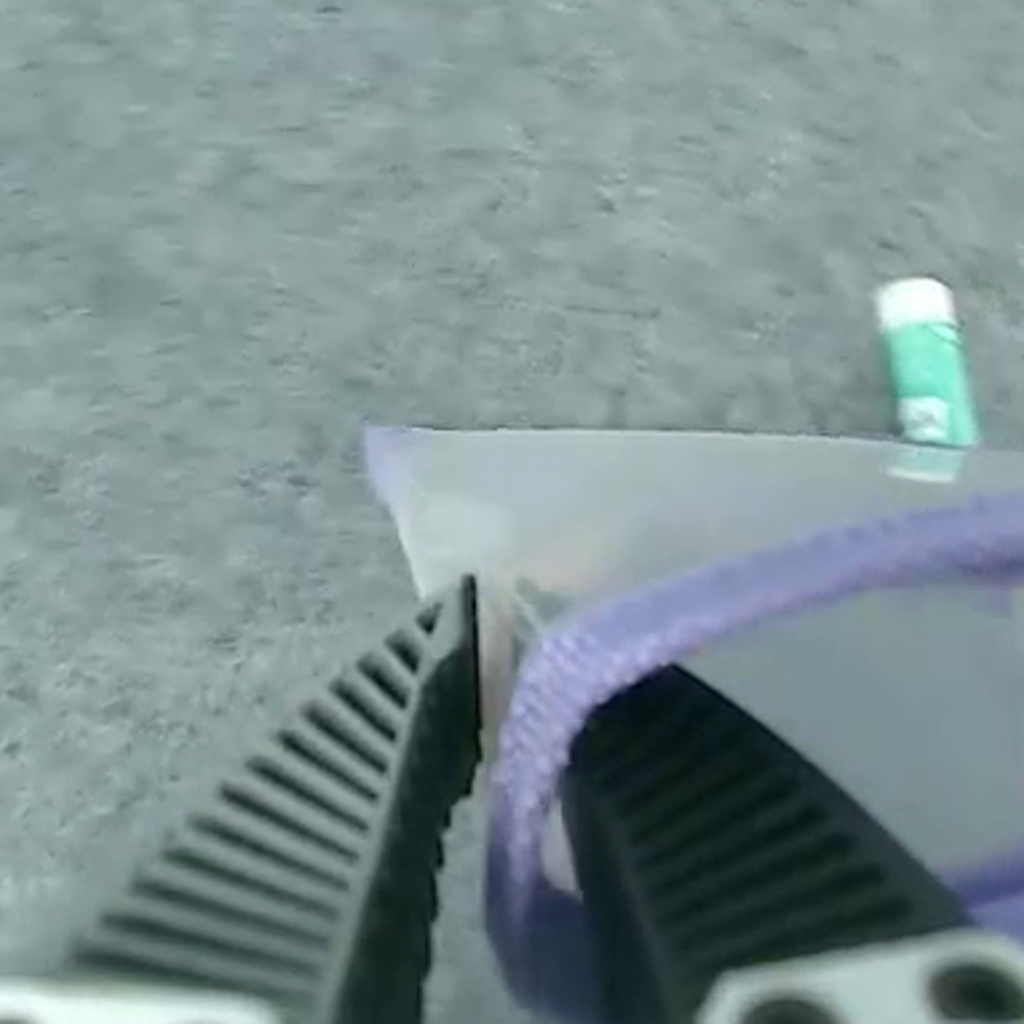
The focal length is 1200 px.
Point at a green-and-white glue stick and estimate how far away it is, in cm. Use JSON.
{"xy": [918, 311], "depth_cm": 33.3}
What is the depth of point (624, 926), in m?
0.09
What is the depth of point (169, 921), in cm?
8.4
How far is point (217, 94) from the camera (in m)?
0.34
